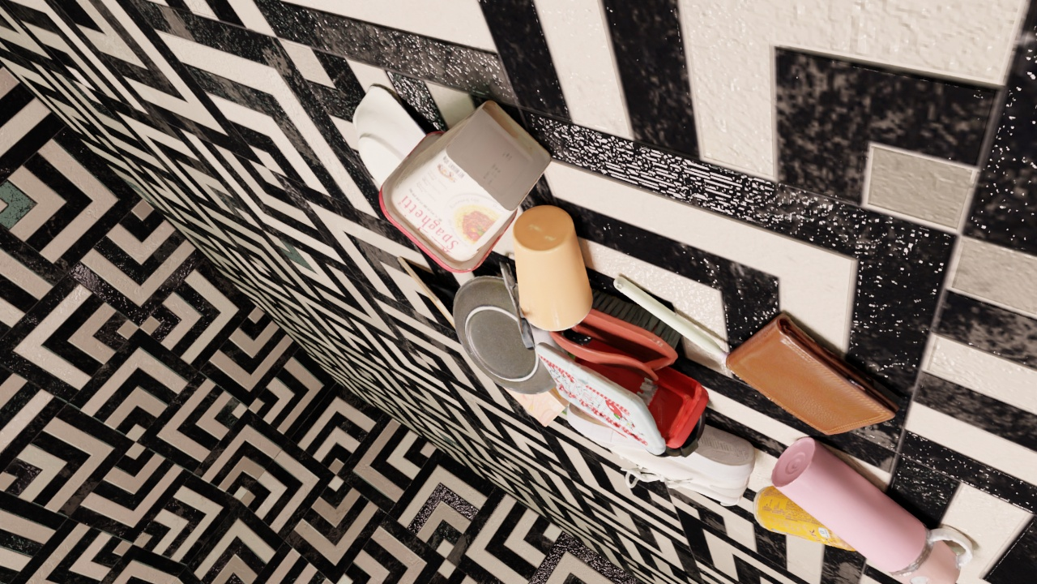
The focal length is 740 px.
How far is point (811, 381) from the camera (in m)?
0.633
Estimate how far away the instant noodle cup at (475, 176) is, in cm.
66.2
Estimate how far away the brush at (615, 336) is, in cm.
78.8
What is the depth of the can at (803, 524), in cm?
88.5
